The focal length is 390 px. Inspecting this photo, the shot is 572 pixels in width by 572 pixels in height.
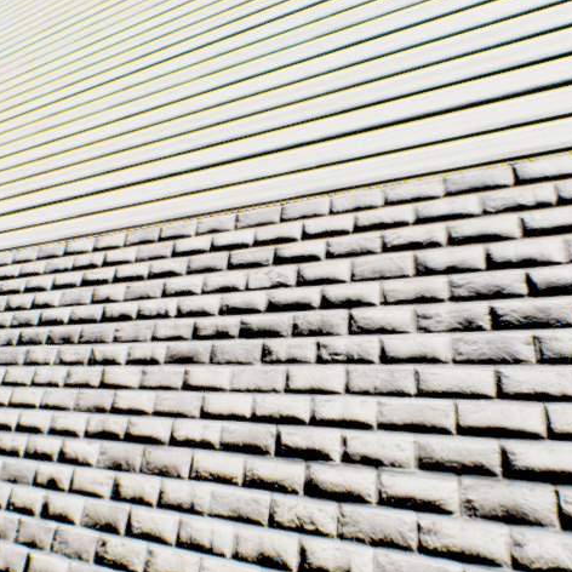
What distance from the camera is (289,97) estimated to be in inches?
90.1

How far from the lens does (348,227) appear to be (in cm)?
173

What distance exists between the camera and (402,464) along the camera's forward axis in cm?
124

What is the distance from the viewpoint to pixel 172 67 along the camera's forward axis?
9.84 ft

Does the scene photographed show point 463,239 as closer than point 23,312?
Yes

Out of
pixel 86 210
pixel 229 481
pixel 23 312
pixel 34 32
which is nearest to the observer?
pixel 229 481

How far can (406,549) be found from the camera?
113 centimetres

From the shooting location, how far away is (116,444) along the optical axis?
177 centimetres

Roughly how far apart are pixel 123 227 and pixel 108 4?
2.99 m

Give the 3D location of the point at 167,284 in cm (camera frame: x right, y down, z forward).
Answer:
(-61, 0, 206)

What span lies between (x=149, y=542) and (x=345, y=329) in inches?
44.7

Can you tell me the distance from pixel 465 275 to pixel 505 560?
905 millimetres

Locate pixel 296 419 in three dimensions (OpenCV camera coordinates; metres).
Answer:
(0.04, 0.51, 1.46)

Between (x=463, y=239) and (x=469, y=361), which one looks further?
(x=463, y=239)

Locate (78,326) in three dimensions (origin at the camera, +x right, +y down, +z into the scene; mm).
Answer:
(-1149, 232, 2217)

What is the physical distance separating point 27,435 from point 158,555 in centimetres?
104

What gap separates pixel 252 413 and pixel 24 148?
327cm

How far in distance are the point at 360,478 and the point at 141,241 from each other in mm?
1741

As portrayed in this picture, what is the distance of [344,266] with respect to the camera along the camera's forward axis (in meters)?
1.66

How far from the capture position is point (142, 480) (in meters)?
1.63

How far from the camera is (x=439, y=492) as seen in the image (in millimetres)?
1162

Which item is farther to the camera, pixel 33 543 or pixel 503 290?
pixel 33 543

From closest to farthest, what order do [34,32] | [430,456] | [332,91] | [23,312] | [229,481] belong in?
[430,456]
[229,481]
[332,91]
[23,312]
[34,32]
